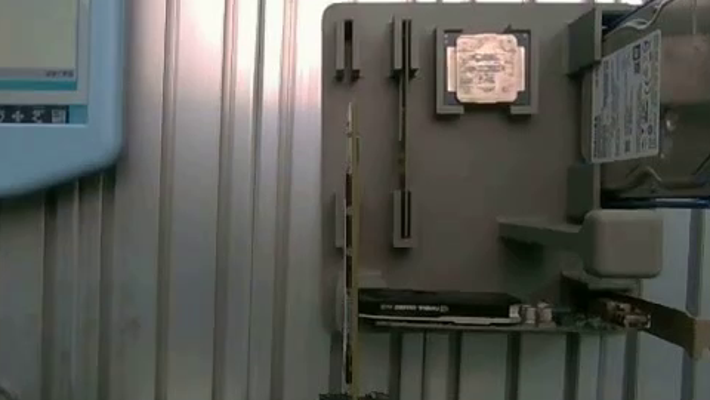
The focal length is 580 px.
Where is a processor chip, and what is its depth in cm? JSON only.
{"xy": [490, 60], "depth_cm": 36.7}
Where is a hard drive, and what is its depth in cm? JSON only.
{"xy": [684, 120], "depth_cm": 26.6}
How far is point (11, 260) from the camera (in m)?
0.396
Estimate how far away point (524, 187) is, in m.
0.382
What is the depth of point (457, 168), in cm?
38.2
